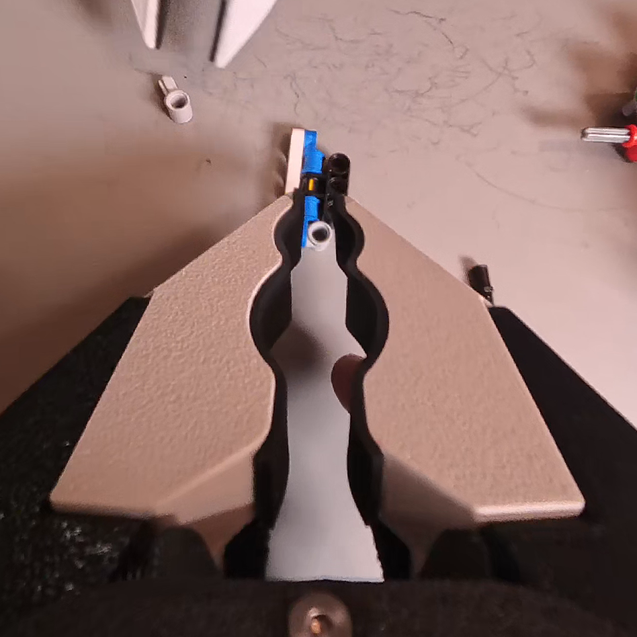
the spot at (115, 337) distance to camera: 9 centimetres
the spot at (114, 492) distance to camera: 7 centimetres
the spot at (163, 330) distance to camera: 9 centimetres
the spot at (336, 615) distance to camera: 6 centimetres
the spot at (370, 262) distance to camera: 11 centimetres
